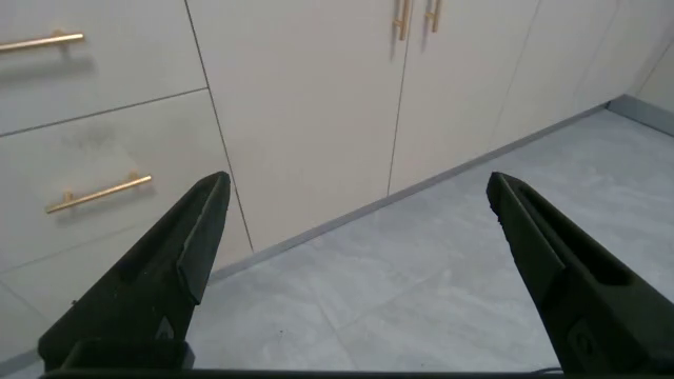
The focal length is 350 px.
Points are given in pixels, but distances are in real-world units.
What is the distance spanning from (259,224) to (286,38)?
1.421 feet

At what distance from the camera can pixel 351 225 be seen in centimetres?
104.6

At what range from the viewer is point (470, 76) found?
0.873 m

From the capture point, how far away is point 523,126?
1.199 m

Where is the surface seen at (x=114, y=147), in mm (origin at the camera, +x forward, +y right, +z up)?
(530, -345, 67)

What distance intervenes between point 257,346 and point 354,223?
1.426 feet

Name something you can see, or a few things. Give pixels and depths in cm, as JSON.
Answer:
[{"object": "drawer fronts", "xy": [98, 120], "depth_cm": 49.5}]

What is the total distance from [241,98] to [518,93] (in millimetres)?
877

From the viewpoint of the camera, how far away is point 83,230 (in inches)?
22.93

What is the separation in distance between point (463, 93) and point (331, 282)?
61.5cm

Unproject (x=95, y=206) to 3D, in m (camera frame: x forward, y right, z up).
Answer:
(0.570, -0.403, -0.026)

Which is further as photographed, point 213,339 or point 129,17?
point 213,339

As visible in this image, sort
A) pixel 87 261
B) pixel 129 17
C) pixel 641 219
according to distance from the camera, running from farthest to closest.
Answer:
pixel 641 219, pixel 87 261, pixel 129 17

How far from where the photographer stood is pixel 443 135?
1.001 metres

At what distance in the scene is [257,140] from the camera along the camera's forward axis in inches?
26.57

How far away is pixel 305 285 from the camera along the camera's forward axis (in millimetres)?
911

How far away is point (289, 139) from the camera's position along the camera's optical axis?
28.28 inches

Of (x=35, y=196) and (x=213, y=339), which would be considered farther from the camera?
(x=213, y=339)
